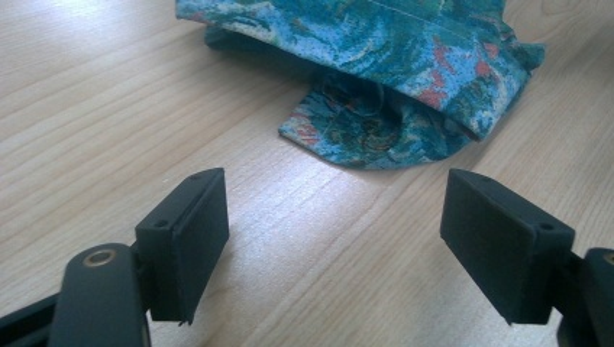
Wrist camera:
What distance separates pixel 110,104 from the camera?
0.136 m, roughly.
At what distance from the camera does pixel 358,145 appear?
I'd say 0.137 m.
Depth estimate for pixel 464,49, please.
Around 0.128 m.
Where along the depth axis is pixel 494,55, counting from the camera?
I'd estimate 0.132 m.
